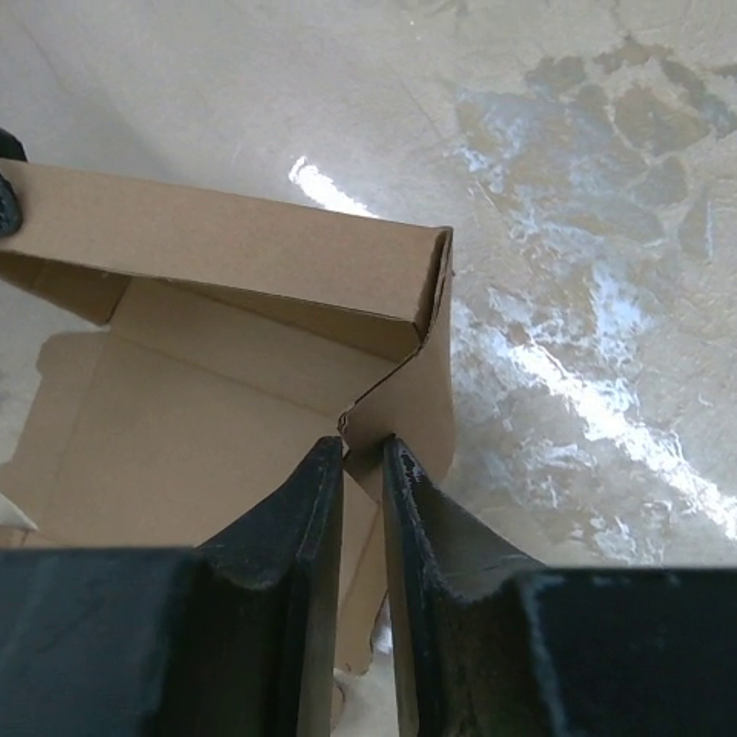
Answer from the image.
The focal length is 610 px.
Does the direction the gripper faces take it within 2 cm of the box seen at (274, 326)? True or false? false
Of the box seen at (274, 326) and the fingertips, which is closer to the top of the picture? the box seen at (274, 326)
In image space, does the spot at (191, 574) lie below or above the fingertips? below
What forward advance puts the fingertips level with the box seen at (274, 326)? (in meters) 0.071
